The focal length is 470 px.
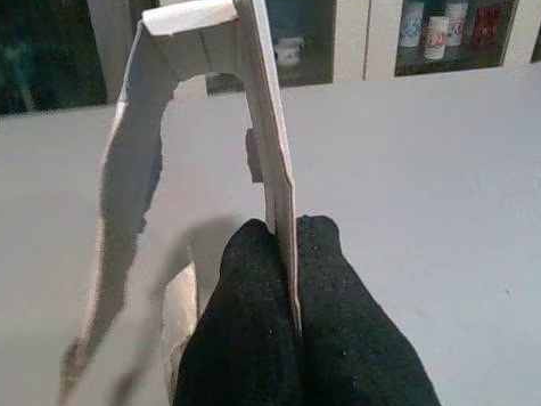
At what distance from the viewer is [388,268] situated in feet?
0.680

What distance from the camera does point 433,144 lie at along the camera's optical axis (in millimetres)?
313

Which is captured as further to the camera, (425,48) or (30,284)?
(425,48)

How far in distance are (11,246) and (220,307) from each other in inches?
8.14

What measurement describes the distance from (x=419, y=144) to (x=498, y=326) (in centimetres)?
16.2

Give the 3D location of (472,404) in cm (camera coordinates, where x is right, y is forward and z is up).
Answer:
(6.4, 15.1, -6.5)

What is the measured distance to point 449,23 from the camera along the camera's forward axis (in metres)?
0.931

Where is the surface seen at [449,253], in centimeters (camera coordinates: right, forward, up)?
(8.1, 21.4, -2.3)

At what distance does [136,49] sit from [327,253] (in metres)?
0.065

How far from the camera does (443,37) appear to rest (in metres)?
0.918

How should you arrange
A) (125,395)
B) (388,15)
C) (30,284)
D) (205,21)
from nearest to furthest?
(205,21) < (125,395) < (30,284) < (388,15)

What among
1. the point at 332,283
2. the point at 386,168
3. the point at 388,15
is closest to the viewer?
the point at 332,283

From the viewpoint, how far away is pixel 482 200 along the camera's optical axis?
0.251 m

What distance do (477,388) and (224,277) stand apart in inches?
4.77

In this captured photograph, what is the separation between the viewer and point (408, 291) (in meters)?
0.194

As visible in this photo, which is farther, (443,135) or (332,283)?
(443,135)

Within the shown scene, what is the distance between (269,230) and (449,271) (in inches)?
5.50

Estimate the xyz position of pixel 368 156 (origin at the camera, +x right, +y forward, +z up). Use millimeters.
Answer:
(62, 301, 29)

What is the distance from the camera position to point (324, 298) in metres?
0.068

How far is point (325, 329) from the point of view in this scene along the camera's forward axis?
6.4cm

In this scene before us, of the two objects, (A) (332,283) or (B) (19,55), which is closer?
(A) (332,283)

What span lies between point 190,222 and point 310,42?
68.5 centimetres

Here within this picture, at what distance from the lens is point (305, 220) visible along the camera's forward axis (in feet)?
0.295
